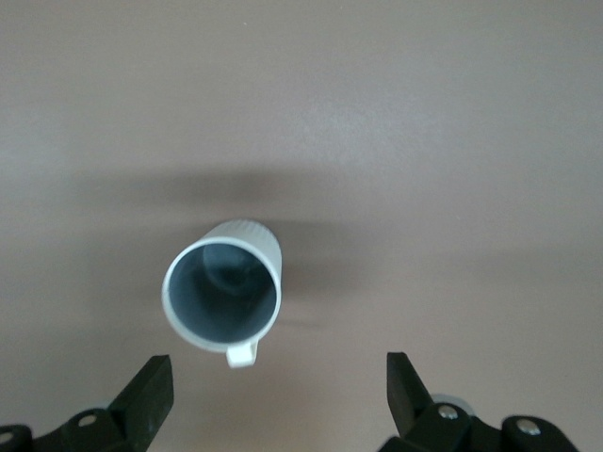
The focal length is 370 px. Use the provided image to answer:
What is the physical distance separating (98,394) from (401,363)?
0.366 m

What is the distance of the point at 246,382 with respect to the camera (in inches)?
14.67

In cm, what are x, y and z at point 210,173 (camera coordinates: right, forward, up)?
(-8.5, 33.2, 4.9)

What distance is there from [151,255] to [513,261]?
0.349m

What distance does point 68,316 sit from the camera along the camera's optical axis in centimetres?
35.7

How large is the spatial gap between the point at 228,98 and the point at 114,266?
19.3 centimetres

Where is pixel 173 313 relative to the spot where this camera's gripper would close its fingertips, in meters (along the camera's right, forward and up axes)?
(-0.085, 0.104, -0.003)

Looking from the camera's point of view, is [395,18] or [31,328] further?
[31,328]

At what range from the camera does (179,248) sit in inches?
13.60

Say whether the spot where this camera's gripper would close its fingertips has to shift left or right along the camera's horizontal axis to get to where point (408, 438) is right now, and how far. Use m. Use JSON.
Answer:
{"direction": "right", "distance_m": 0.037}

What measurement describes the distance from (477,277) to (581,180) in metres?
0.130

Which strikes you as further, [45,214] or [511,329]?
[511,329]

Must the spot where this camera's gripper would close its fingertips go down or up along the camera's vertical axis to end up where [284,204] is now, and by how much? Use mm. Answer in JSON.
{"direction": "up", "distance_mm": 81}

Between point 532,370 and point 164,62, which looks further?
point 532,370

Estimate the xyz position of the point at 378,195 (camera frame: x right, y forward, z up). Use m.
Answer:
(0.069, 0.337, 0.030)

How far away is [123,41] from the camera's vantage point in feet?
1.017

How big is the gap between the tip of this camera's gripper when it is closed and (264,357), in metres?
0.218

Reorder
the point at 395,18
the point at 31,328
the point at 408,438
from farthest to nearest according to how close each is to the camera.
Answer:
1. the point at 31,328
2. the point at 395,18
3. the point at 408,438

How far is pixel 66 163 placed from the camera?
1.080ft

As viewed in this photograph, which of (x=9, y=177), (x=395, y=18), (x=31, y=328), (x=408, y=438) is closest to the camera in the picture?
(x=408, y=438)

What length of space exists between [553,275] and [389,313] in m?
0.164

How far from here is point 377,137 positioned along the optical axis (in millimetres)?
327

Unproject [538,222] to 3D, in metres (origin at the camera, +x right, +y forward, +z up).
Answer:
(0.222, 0.343, 0.005)

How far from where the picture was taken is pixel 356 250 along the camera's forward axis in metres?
0.347

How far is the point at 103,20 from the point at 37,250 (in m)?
0.218

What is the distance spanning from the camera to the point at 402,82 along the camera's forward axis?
0.318 meters

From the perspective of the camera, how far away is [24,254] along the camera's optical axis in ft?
1.132
